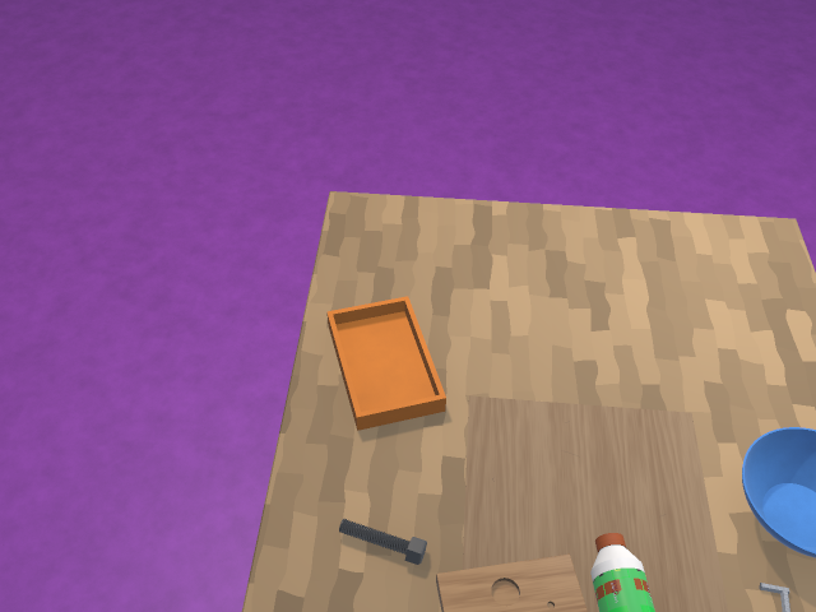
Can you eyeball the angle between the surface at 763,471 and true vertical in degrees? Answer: 40°
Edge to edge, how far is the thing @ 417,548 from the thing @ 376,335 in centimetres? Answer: 12.3cm
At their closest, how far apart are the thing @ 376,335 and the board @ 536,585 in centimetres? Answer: 20.2cm
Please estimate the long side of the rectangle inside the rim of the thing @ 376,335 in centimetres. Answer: 15.9cm
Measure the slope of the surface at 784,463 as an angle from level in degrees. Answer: 50°
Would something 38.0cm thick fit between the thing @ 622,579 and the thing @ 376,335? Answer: no
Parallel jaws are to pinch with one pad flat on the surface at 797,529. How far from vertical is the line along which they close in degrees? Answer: 0°
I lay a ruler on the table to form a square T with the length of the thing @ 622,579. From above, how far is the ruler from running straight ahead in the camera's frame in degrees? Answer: 86°
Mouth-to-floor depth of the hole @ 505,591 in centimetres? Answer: 0.7cm
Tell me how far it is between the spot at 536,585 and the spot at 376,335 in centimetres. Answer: 38.2cm
